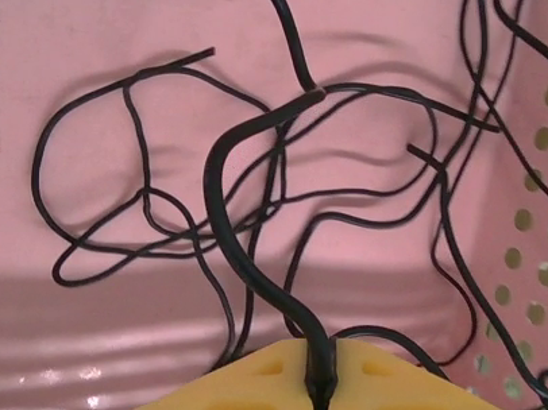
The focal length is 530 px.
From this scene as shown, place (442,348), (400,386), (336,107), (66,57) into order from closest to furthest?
(400,386) < (66,57) < (336,107) < (442,348)

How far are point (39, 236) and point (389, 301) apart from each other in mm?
121

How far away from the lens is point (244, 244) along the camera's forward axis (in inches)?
6.74

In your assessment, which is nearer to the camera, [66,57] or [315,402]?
[315,402]

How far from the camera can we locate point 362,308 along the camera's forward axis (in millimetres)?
194

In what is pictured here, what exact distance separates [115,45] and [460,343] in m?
0.162

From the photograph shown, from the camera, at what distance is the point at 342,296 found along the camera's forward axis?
19.0cm

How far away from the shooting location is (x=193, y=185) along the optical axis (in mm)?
160

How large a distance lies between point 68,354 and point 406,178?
0.123 meters

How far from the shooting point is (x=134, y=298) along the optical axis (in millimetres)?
165

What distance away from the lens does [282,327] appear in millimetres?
186

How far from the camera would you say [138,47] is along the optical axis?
0.144 meters

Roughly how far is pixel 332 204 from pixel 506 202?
66 mm

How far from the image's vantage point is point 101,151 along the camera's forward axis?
0.148 meters

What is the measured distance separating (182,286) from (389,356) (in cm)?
9.8

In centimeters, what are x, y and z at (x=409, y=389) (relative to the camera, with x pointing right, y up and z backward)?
(1.9, -2.6, -7.3)

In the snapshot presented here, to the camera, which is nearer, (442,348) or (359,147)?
(359,147)

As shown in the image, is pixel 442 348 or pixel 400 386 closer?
pixel 400 386

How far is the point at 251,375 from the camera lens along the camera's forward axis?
0.258ft

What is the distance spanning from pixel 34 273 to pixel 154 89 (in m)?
0.061

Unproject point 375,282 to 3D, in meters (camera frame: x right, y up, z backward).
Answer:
(0.038, -0.029, -0.192)

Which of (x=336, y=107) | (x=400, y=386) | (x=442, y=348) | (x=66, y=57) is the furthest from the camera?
(x=442, y=348)

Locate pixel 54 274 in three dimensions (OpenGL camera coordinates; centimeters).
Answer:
(-5.7, -1.8, -14.2)
